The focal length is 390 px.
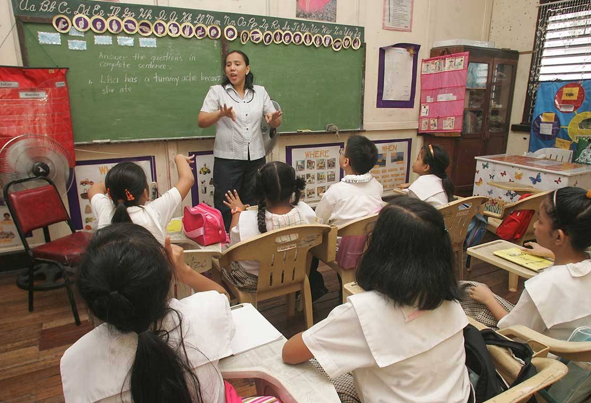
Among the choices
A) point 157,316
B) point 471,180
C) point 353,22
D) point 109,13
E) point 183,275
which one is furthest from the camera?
point 471,180

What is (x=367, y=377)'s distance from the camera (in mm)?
949

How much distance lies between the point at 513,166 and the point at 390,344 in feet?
11.2

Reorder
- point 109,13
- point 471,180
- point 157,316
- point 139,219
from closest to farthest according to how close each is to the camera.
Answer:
1. point 157,316
2. point 139,219
3. point 109,13
4. point 471,180

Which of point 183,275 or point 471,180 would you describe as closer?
point 183,275

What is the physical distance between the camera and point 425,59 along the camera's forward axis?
181 inches

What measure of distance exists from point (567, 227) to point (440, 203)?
1.10 m

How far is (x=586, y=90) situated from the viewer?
4.07 m

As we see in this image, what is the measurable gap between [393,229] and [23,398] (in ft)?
6.13

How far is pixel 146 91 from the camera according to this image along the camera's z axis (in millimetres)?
3192

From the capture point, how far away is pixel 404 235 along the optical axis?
91 centimetres

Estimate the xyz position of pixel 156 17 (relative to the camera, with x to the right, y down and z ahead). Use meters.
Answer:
(-1.08, -1.43, 3.08)

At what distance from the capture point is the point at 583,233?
51.4 inches

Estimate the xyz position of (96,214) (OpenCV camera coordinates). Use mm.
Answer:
(-922, 62, 1840)

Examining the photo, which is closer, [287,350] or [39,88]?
[287,350]

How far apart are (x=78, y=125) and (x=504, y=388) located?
313 centimetres

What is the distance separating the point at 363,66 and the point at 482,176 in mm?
1693

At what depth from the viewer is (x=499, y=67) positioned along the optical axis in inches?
186

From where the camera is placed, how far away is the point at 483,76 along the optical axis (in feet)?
15.0

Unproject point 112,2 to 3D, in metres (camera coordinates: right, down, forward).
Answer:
(-1.34, -1.46, 2.92)

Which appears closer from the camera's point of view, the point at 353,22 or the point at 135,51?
the point at 135,51

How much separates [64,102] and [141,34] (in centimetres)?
79

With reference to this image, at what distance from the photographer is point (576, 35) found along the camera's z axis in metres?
4.23
